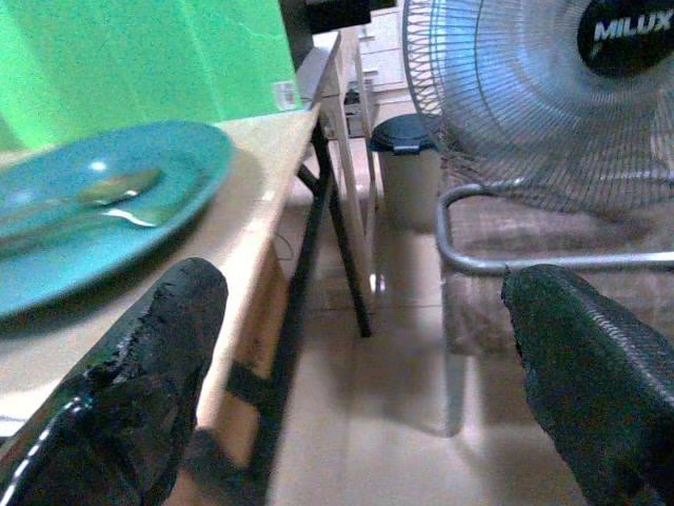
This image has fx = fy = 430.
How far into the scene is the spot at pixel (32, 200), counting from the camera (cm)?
32.4

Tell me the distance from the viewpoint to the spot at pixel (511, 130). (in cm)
49.4

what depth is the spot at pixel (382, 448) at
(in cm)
79.4

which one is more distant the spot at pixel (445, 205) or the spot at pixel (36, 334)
spot at pixel (445, 205)

